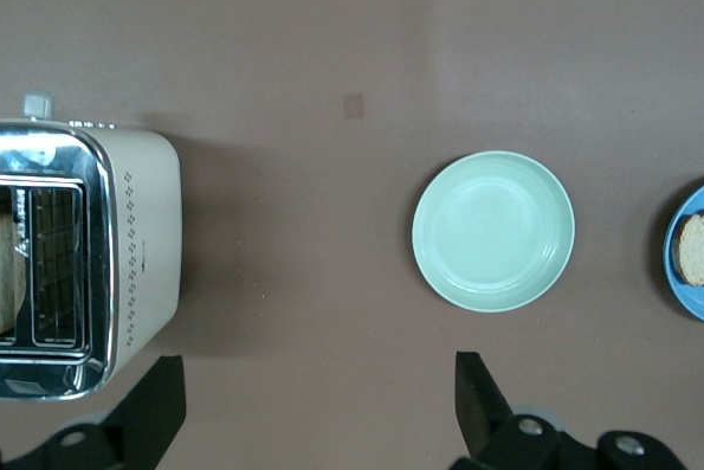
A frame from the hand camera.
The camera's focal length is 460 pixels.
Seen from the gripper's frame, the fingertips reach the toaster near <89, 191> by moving 212 mm left, 42 mm up and 225 mm forward.
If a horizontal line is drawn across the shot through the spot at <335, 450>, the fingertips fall above it.
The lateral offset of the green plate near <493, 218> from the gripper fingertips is 187 mm right.
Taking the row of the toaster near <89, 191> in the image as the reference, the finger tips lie below it.
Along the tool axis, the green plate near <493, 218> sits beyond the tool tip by 407 mm.
